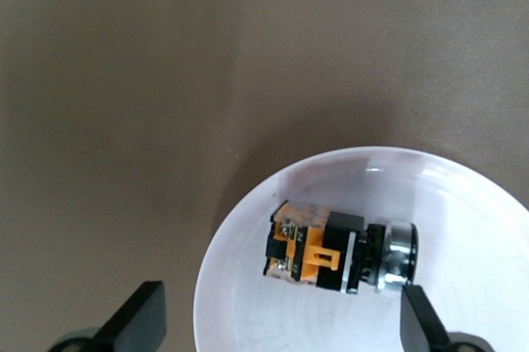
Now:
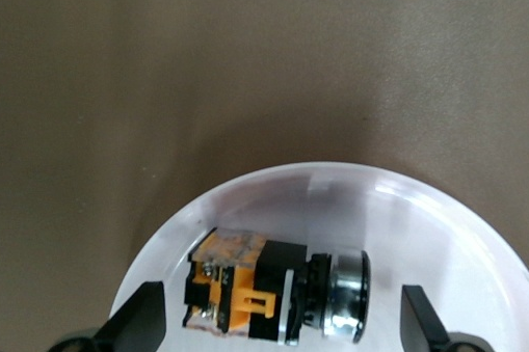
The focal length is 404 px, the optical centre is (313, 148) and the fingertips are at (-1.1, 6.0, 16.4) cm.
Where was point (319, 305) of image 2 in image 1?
[375, 264]
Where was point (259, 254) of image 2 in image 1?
[326, 220]
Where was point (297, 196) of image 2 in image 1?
[357, 176]
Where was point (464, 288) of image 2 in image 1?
[498, 261]
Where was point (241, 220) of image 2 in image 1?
[309, 195]
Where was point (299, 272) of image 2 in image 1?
[360, 234]
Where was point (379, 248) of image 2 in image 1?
[426, 221]
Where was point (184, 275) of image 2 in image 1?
[266, 233]
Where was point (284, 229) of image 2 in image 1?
[344, 203]
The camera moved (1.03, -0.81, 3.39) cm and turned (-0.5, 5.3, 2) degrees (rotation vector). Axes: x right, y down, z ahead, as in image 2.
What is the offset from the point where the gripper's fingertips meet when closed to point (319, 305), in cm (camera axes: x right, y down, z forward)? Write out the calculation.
In image 1: (375, 264)
Lens distortion: small
Without the rotation = (375, 264) rotated by (0.5, -5.3, -2) degrees = (341, 257)
Shift in y = 257 − 305 = -48 px
Pixels from centre = 257 − 148 = 109 px
Depth = (focal length × move down − pixels from centre × move ahead) ÷ shift = (404 × (-0.81) − 109 × 3.39) ÷ (-48) = (-327.24 − 369.51) ÷ (-48) = -696.75 ÷ (-48) = 14.5 cm
Right of the camera = (x − centre x) × depth ÷ focal length = (319 − 313) × 14.5 ÷ 404 = 0.2 cm
Down from the camera = (y − centre y) × depth ÷ focal length = (305 − 148) × 14.5 ÷ 404 = 5.6 cm
From the fingertips = (right, down, depth) − fingertips = (0.2, 5.6, 14.5) − (-1.1, 6.0, 16.4) = (1.3, -0.4, -1.9) cm
Between the fingers? yes
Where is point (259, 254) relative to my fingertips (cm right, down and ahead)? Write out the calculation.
In image 1: (326, 220)
Lens distortion: small
Without the rotation = (326, 220) rotated by (0.5, -5.3, -2) degrees = (291, 217)
Shift in y = 217 − 254 = -37 px
Pixels from centre = 217 − 148 = 69 px
Depth = (focal length × move down − pixels from centre × move ahead) ÷ shift = (404 × (-0.81) − 69 × 3.39) ÷ (-37) = (-327.24 − 233.91) ÷ (-37) = -561.15 ÷ (-37) = 15.2 cm
Right of the camera = (x − centre x) × depth ÷ focal length = (259 − 313) × 15.2 ÷ 404 = -2.0 cm
Down from the camera = (y − centre y) × depth ÷ focal length = (254 − 148) × 15.2 ÷ 404 = 4.0 cm
From the fingertips = (right, down, depth) − fingertips = (-2.0, 4.0, 15.2) − (-1.1, 6.0, 16.4) = (-0.9, -2.0, -1.2) cm
Between the fingers? no
